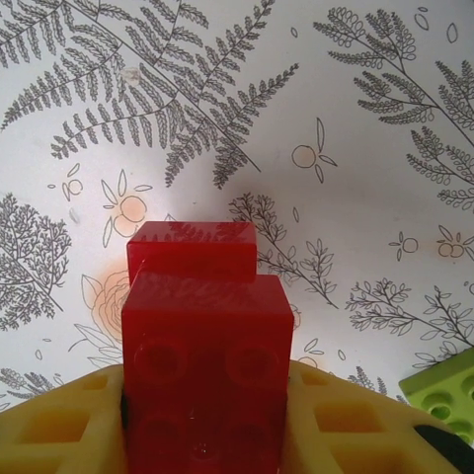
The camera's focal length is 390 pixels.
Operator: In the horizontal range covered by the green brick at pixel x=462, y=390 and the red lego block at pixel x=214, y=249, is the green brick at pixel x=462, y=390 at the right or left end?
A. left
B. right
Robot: B
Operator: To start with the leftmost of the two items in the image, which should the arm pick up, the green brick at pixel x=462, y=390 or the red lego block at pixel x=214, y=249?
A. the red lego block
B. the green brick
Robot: A
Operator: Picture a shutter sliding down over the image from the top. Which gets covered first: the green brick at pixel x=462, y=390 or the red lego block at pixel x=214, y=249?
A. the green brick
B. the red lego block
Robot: B
